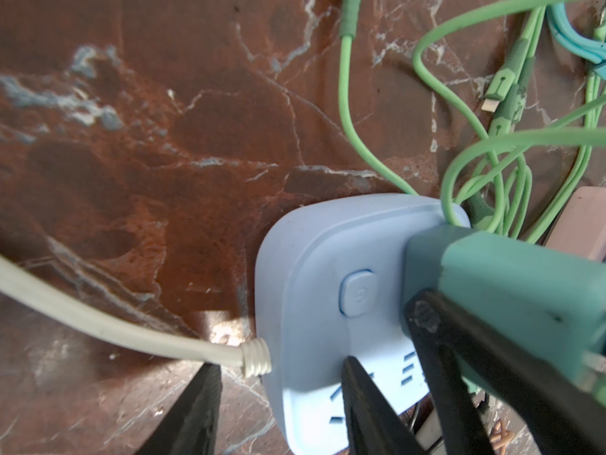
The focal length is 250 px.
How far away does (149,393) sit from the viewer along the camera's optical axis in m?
0.09

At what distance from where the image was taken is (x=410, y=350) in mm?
116

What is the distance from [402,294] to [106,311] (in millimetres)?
107

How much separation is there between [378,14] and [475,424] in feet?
0.46

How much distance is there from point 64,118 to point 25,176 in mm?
18

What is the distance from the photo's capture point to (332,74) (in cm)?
10.2

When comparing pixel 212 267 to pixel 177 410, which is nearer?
pixel 177 410

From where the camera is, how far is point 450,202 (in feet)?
0.33

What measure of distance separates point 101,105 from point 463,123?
0.550ft

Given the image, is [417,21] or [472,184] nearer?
[417,21]

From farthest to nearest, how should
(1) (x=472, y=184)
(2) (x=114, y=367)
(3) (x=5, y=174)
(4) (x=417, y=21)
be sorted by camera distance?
(1) (x=472, y=184) > (4) (x=417, y=21) > (2) (x=114, y=367) > (3) (x=5, y=174)

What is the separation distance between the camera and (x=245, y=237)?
99 millimetres

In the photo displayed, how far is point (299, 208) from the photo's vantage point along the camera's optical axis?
10.4cm

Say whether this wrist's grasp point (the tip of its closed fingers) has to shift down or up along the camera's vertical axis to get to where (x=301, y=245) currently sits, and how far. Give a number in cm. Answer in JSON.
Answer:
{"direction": "up", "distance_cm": 4.5}

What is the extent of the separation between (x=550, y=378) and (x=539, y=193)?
0.20m

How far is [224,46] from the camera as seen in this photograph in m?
0.08

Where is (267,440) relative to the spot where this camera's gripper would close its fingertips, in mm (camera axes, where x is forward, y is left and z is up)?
(36, 10, -51)

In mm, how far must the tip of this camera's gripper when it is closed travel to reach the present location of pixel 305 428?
21

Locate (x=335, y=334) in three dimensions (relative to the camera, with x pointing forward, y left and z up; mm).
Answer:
(91, -11, -35)

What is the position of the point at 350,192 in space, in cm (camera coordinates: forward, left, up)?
(12.0, -2.1, 1.5)

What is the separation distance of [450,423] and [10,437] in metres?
0.14

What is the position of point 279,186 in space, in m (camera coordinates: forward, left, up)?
(0.101, 0.010, 0.015)

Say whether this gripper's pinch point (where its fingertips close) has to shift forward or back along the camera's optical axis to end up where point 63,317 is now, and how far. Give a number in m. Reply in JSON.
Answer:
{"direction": "back", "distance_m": 0.025}

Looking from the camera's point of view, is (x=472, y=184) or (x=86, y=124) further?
(x=472, y=184)

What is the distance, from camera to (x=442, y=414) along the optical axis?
84 mm

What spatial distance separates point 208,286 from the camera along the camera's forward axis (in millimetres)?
96

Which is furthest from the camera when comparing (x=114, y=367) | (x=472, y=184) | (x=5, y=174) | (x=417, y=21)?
(x=472, y=184)
